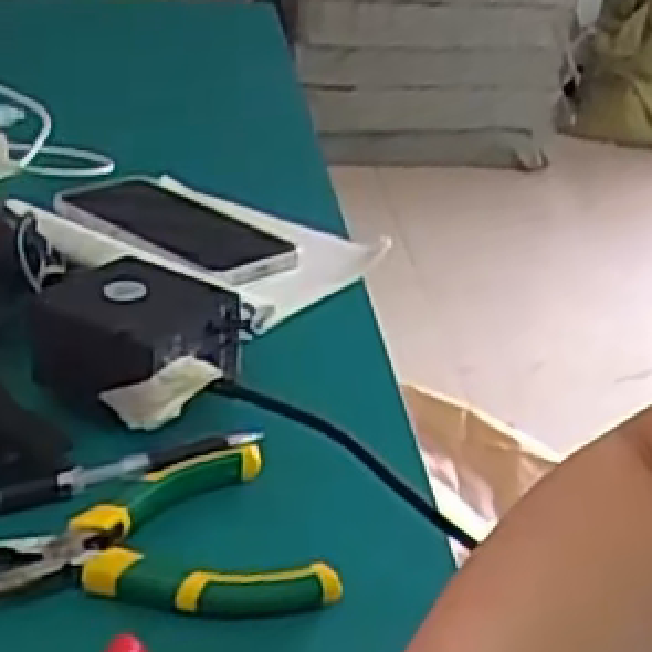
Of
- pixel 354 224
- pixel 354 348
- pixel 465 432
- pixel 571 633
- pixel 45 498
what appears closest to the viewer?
pixel 571 633

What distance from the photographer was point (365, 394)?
0.732m

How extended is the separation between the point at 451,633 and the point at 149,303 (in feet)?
0.987

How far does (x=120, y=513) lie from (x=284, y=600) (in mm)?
78

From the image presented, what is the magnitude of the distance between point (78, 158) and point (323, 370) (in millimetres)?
297

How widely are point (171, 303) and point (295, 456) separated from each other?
92 mm

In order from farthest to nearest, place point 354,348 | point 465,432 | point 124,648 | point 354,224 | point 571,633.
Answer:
point 354,224 → point 465,432 → point 354,348 → point 124,648 → point 571,633

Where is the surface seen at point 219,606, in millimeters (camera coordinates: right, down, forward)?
(-40, 105, 472)

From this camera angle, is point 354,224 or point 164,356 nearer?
point 164,356

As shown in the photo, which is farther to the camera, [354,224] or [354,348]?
[354,224]

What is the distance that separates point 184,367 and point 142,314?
3.3 cm

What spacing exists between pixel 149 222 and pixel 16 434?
0.889 ft

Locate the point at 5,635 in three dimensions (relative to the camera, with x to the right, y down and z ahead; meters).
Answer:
(-0.117, 0.113, 0.460)

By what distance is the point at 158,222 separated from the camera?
79.0 centimetres

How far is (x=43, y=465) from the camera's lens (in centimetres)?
53.8

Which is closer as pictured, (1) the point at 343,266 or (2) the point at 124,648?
(2) the point at 124,648

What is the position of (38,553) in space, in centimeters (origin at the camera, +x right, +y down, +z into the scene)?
(-11.1, 8.8, 48.4)

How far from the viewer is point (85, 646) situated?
45.8cm

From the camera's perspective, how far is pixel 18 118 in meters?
0.982

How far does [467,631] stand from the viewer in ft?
1.043

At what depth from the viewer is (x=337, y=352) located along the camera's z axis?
72.9 centimetres

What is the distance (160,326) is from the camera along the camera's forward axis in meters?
0.563

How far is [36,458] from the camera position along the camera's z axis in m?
0.539
